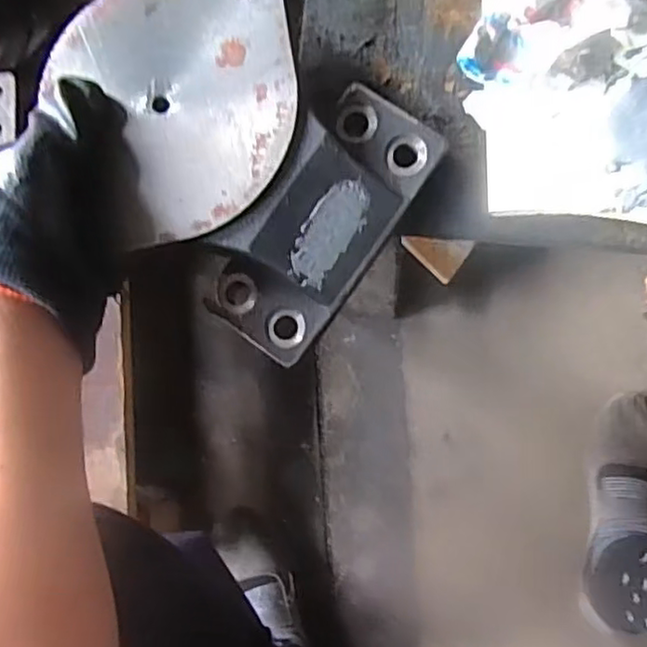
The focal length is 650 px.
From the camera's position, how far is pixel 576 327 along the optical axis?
0.647 meters

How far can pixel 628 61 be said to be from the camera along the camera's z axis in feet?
1.150

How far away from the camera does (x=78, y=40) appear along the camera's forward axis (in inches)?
14.16

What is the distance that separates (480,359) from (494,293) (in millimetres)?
69

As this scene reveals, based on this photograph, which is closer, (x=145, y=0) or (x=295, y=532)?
(x=145, y=0)

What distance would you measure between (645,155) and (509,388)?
0.360m

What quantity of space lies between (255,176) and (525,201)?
14.3cm

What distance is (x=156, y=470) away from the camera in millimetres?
669

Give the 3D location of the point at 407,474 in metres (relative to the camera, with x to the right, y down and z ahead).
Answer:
(0.088, 0.159, 0.669)

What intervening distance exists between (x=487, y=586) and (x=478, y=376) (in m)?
0.217

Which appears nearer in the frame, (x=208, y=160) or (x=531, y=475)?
(x=208, y=160)

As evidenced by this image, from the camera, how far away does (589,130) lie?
1.142 ft

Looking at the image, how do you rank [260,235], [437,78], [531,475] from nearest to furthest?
[260,235]
[437,78]
[531,475]

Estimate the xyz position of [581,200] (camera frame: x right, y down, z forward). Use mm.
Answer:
(135, -63, 349)

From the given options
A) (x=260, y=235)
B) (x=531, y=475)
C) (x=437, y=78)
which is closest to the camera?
(x=260, y=235)

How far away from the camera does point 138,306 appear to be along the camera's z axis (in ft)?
2.194

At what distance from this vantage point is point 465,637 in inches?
25.23

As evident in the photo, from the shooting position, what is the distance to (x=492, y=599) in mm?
641

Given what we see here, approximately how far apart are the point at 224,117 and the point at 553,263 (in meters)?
0.417

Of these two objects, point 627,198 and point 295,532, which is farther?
point 295,532

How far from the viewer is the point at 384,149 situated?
354mm

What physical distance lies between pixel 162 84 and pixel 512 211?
0.193 m

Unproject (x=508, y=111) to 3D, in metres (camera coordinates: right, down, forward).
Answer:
(0.099, -0.111, 0.359)
